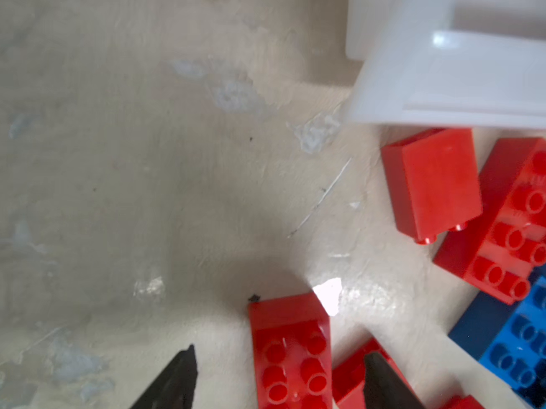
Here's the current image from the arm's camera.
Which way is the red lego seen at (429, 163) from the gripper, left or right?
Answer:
right
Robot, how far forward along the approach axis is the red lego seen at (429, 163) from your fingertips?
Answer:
1.9 inches
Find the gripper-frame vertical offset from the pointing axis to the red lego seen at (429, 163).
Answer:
2.0 inches up
